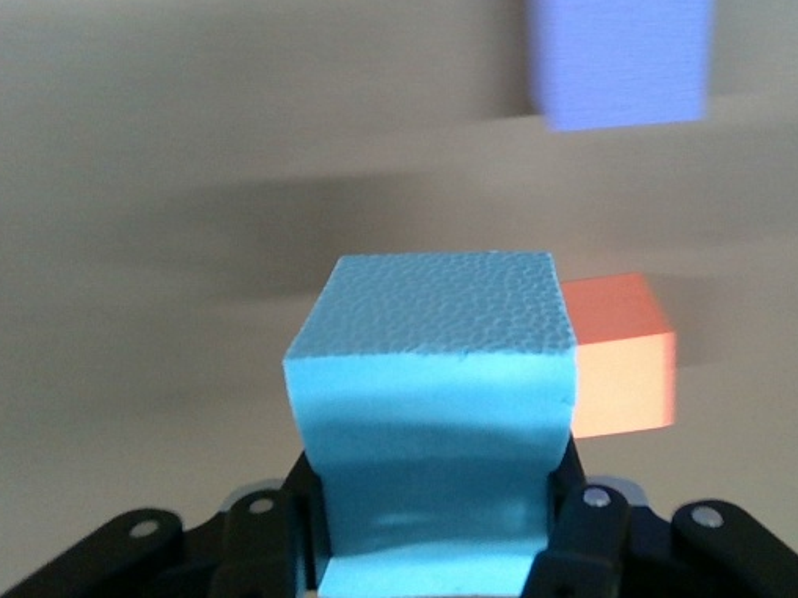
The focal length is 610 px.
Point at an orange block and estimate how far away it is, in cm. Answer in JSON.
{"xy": [622, 327], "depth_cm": 30.4}
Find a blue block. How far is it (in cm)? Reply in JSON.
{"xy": [618, 32], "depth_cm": 22.9}
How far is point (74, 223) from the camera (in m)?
0.317
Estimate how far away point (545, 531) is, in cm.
13.6
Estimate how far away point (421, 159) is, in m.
0.310
